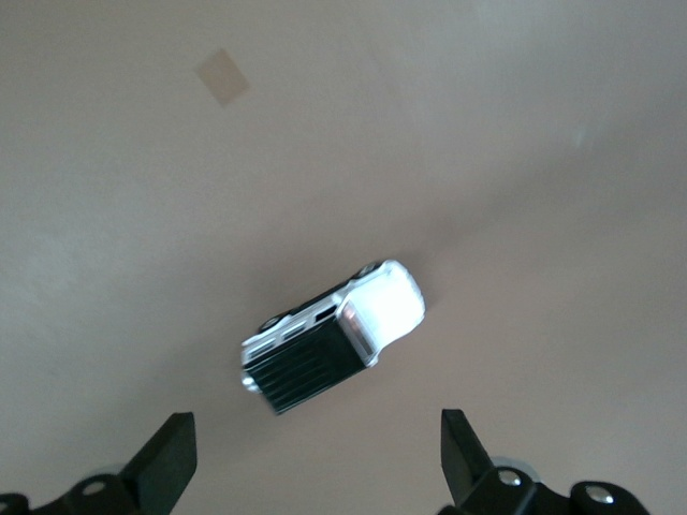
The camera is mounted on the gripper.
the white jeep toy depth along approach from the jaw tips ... 10 centimetres
